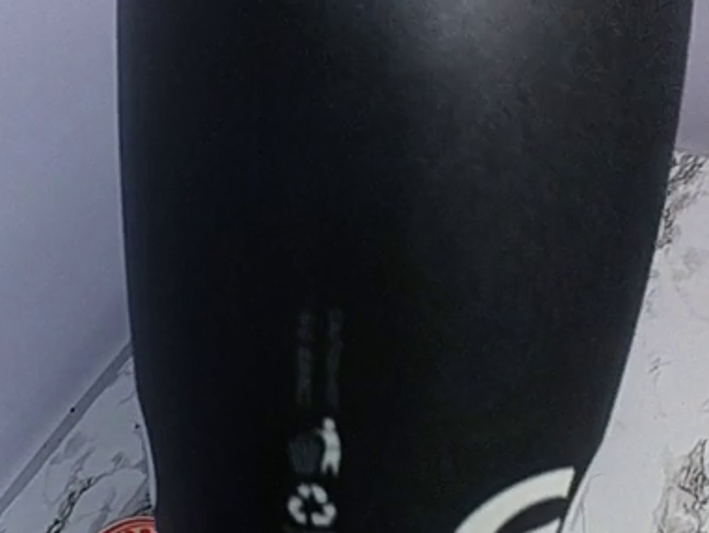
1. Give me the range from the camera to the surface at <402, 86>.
Its depth is about 2.0 inches.
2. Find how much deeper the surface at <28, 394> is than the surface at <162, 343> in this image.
The gap is 18.4 inches.
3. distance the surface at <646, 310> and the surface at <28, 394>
Approximately 21.6 inches.
